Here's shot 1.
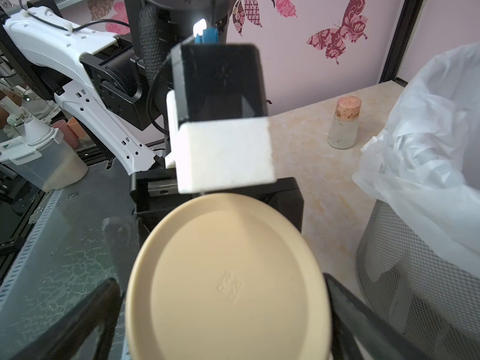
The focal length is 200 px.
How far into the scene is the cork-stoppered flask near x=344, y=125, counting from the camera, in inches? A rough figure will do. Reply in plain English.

The camera is 20 inches from the cork-stoppered flask near x=344, y=125.

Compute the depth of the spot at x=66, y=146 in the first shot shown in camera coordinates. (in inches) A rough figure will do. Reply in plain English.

The depth is 24 inches.

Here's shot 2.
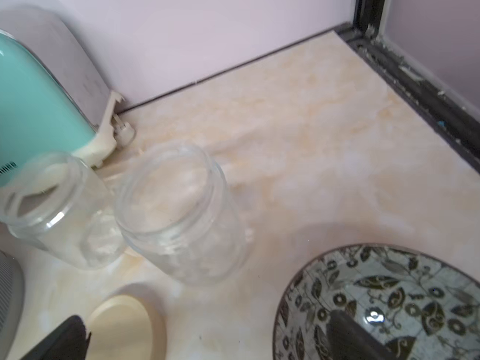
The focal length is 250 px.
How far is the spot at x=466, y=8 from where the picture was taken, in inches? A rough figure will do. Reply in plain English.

It's roughly 13 inches from the lens.

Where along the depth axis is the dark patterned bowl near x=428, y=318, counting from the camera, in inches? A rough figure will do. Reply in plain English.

It's about 7 inches away.

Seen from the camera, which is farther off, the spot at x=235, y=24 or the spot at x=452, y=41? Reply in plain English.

Probably the spot at x=235, y=24.

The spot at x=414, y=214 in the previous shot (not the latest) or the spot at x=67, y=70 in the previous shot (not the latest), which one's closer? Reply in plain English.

The spot at x=414, y=214 in the previous shot (not the latest) is nearer.

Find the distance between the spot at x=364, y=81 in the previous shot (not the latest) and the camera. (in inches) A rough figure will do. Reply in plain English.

29 inches or so.

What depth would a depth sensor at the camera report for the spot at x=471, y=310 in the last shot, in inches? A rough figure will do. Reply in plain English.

The spot at x=471, y=310 in the last shot sits about 6 inches away.

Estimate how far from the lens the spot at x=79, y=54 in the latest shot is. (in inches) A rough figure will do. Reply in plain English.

Roughly 14 inches.

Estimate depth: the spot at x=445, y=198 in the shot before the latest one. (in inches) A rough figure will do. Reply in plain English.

Roughly 6 inches.

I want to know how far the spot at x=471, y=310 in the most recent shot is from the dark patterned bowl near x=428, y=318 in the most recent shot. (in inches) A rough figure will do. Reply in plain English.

About 1 inch.

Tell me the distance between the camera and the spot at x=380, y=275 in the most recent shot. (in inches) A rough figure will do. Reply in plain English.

Roughly 7 inches from the viewpoint.

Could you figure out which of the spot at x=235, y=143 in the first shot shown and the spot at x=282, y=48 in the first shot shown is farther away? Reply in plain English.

the spot at x=282, y=48 in the first shot shown

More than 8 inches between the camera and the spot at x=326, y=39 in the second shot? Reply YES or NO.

YES.

